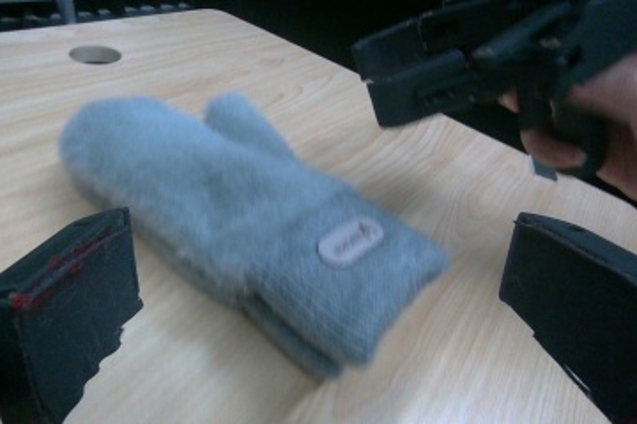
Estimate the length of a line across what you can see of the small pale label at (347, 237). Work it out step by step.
Real span ≈ 1.7 cm
Endpoints: (339, 226), (361, 255)
Apparent span = sqrt((361 - 339)^2 + (255 - 226)^2) = 36 px
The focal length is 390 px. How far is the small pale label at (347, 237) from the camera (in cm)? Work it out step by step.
Depth = focal length * real span / apparent span = 390 * 1.7 / 36 = 18.4 cm
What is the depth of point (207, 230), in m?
0.185
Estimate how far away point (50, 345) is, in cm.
6.1
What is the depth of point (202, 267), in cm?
18.8
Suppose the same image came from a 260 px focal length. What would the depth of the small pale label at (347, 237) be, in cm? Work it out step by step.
Depth = focal length * real span / apparent span = 260 * 1.7 / 36 = 12.3 cm
